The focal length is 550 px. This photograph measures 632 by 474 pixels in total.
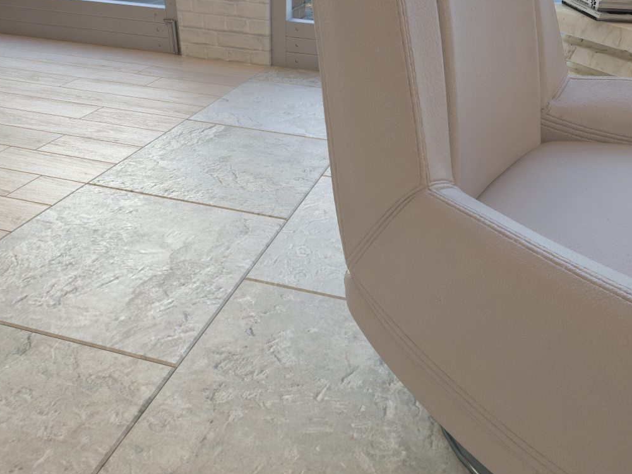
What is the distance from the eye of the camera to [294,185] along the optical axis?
193 centimetres

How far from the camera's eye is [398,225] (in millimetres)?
692

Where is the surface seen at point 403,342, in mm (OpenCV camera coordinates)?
(112, 133, 690)

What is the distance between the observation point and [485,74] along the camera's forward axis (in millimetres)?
889

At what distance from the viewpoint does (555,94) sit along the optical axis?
3.64ft

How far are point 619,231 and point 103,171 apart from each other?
1658 millimetres

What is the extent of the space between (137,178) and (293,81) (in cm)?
136

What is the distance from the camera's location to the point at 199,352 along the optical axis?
3.79 ft

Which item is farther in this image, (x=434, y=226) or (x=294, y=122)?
(x=294, y=122)

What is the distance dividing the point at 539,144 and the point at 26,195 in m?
1.50

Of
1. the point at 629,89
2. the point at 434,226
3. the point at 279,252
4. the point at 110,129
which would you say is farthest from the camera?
the point at 110,129

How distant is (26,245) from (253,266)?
0.62 metres

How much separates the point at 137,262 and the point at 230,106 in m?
1.35

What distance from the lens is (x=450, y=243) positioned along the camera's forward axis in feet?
2.03

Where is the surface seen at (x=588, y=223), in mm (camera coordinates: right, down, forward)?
(389, -19, 806)

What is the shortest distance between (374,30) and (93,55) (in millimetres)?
3073

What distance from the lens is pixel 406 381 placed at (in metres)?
0.69

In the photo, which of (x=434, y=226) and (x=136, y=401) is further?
(x=136, y=401)

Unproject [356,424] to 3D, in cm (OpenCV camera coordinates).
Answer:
(8, 35, 99)

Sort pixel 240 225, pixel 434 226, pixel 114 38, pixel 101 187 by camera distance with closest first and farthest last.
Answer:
pixel 434 226, pixel 240 225, pixel 101 187, pixel 114 38

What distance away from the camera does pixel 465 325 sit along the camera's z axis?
0.60 metres

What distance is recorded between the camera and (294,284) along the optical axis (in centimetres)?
140

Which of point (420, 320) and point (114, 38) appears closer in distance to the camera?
point (420, 320)
